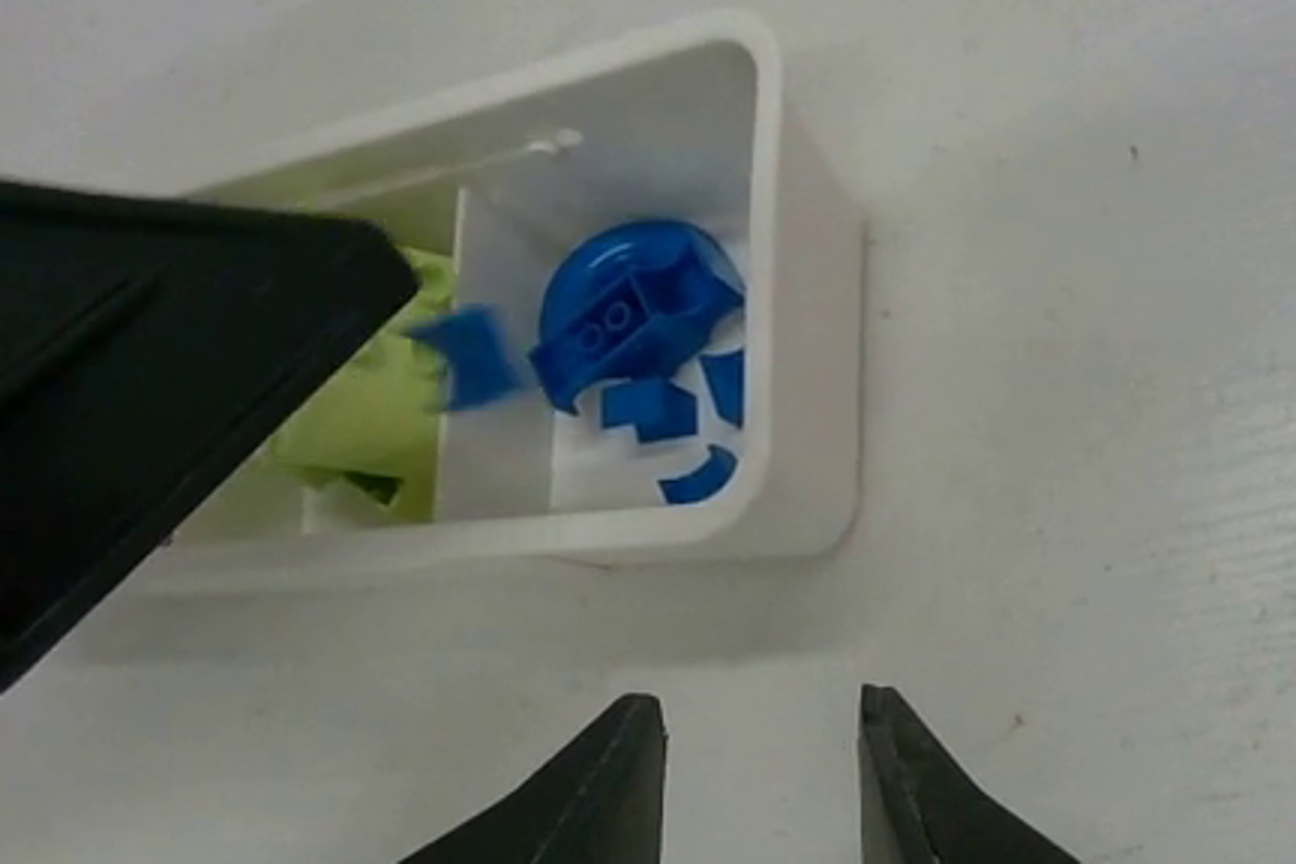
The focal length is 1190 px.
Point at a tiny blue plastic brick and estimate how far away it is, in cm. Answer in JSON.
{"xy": [658, 406], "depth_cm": 26.1}
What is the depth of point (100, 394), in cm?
14.6
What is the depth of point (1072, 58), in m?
0.25
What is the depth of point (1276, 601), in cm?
21.5
